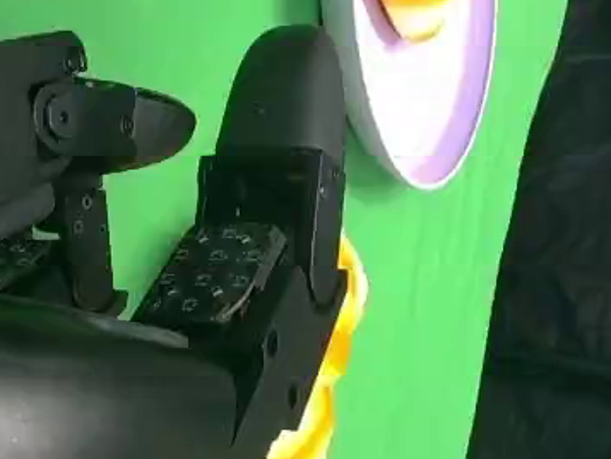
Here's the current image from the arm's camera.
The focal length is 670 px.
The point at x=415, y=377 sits 0.394 m from the camera.
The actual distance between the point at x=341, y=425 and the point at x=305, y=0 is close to 0.190 m.
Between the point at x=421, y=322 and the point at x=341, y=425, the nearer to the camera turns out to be the point at x=341, y=425.
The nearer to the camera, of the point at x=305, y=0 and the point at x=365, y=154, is the point at x=305, y=0.
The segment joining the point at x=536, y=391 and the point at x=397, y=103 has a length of 0.505 m.
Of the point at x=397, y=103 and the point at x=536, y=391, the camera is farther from the point at x=536, y=391.
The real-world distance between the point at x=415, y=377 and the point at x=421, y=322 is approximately 0.032 m.
